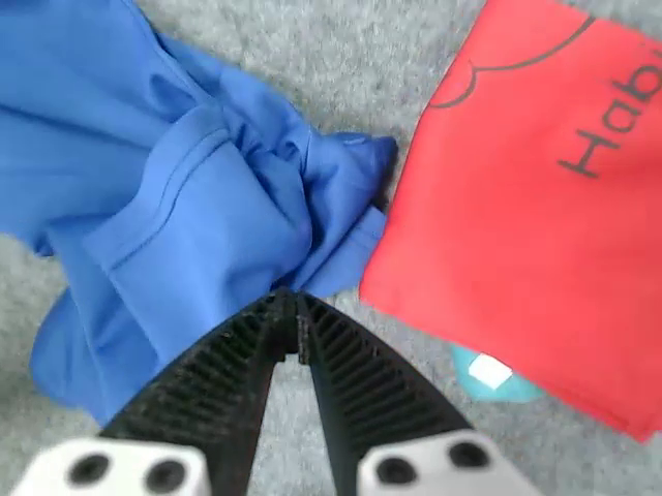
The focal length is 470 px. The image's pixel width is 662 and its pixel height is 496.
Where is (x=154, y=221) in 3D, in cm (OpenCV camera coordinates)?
(-7.2, -0.9, 19.8)

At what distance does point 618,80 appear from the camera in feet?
0.60

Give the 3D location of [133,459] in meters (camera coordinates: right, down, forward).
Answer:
(-0.030, 0.034, 0.074)

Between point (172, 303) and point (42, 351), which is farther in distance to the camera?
point (42, 351)

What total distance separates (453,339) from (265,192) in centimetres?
10.3

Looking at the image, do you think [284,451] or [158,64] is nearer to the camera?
[158,64]

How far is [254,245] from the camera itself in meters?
0.19

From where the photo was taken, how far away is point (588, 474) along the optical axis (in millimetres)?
268

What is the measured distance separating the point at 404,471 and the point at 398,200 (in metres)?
0.14

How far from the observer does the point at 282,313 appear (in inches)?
4.85

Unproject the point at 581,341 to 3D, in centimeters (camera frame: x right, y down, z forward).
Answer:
(10.5, 4.1, 19.4)

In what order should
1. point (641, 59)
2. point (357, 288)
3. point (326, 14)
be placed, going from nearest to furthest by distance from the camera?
point (641, 59) < point (326, 14) < point (357, 288)

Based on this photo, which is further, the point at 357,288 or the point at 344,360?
the point at 357,288

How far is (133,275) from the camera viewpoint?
204 mm

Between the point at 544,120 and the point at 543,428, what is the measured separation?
0.17m

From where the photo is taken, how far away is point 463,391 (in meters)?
0.26

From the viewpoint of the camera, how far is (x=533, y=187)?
0.628ft

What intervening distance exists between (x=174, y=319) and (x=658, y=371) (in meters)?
0.21

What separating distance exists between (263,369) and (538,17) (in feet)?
0.57

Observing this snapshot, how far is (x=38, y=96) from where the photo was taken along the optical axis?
8.80 inches

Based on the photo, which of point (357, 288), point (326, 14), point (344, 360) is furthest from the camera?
point (357, 288)

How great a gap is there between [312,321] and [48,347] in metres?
0.19

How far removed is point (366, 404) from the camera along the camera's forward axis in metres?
0.09
